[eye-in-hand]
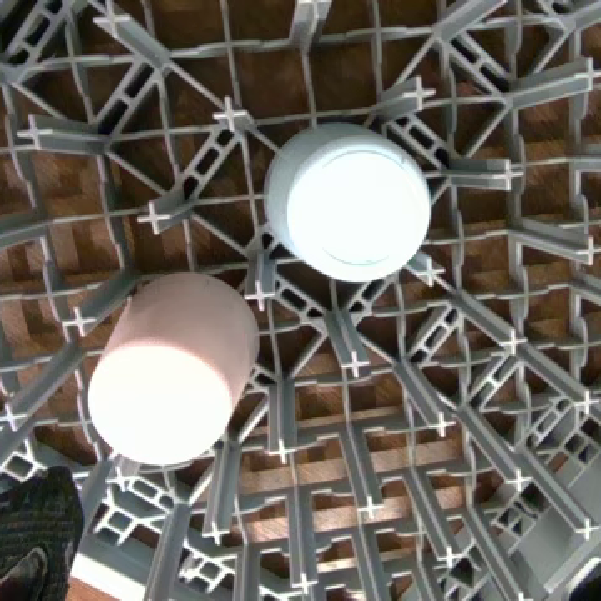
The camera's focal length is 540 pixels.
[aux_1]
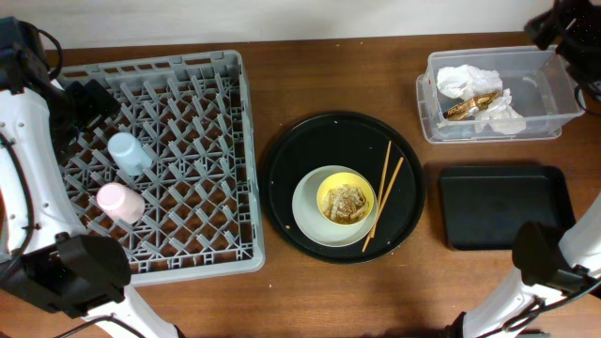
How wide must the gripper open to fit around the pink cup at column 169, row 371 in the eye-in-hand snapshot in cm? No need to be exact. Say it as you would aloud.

six centimetres

